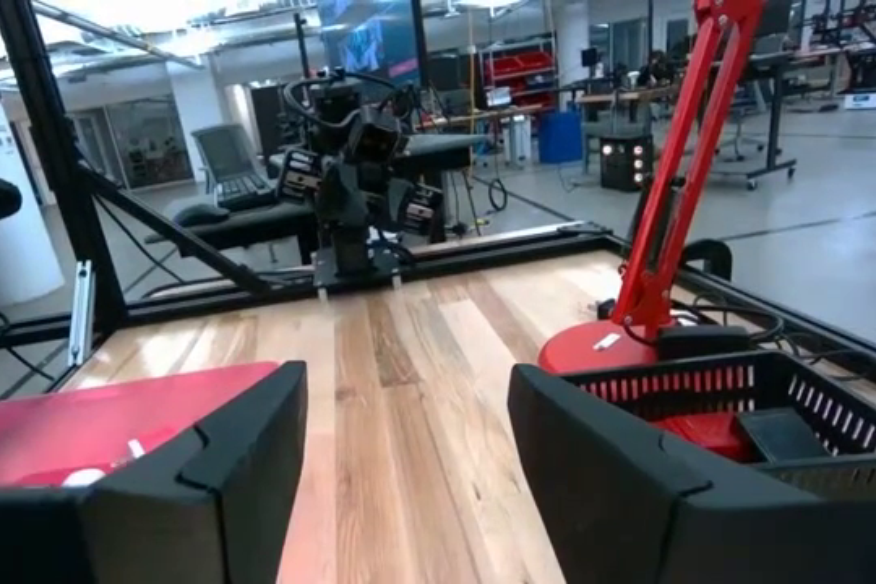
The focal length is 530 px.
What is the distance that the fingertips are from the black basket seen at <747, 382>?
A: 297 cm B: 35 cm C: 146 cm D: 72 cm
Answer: B: 35 cm
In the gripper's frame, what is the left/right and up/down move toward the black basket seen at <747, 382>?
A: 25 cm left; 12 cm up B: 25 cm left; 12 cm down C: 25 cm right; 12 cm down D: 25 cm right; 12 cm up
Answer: C: 25 cm right; 12 cm down
